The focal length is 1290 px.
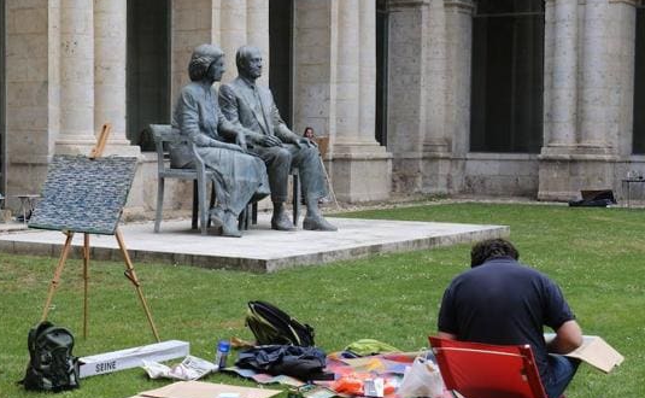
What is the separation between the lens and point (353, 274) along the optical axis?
39.0ft

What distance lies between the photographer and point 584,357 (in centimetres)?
608

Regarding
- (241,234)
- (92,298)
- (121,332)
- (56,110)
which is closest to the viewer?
(121,332)

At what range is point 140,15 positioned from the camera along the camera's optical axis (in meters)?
22.5

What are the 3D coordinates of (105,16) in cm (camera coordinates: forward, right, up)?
(1856, -312, 263)

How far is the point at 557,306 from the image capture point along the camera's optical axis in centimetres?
597

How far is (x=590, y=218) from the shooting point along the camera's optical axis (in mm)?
20801

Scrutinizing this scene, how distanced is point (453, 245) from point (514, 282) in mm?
9185

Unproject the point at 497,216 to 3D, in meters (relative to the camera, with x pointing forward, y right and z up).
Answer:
(21.19, 2.86, -0.29)

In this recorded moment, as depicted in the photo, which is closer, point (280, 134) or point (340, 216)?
point (280, 134)

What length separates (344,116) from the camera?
80.4 feet

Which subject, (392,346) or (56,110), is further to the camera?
(56,110)

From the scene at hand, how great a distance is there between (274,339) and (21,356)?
5.06 ft

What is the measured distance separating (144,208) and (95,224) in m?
11.3

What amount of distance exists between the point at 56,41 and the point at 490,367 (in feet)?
44.6

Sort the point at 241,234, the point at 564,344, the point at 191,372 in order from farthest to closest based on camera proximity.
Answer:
the point at 241,234
the point at 191,372
the point at 564,344

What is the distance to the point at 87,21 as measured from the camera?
18.2 m

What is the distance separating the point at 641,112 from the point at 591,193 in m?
6.33

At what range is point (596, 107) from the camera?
26556 millimetres

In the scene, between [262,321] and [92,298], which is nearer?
[262,321]

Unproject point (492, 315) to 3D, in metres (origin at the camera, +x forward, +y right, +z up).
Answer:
(5.89, 0.77, -0.53)

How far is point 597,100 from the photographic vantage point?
26.5m

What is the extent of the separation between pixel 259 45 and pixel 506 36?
11367mm
